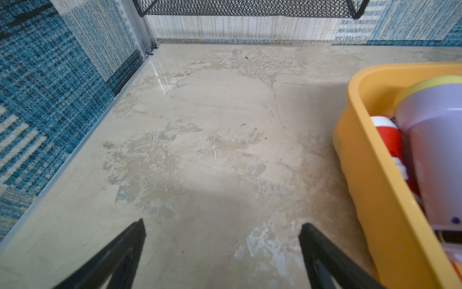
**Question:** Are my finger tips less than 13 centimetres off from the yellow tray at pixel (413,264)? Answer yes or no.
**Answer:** yes

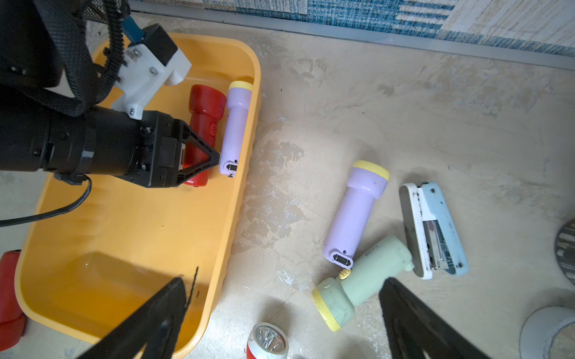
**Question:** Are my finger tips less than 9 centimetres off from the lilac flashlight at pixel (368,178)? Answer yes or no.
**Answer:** no

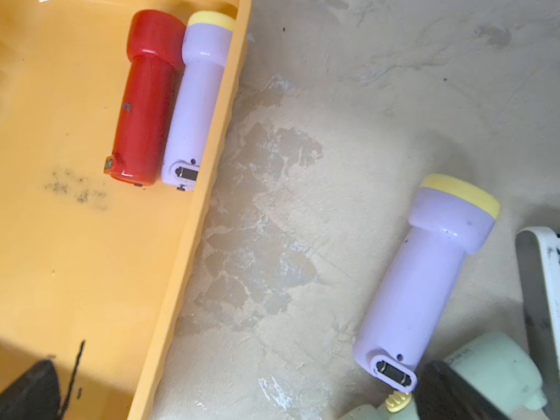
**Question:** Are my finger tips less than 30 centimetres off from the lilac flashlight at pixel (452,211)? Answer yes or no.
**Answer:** yes

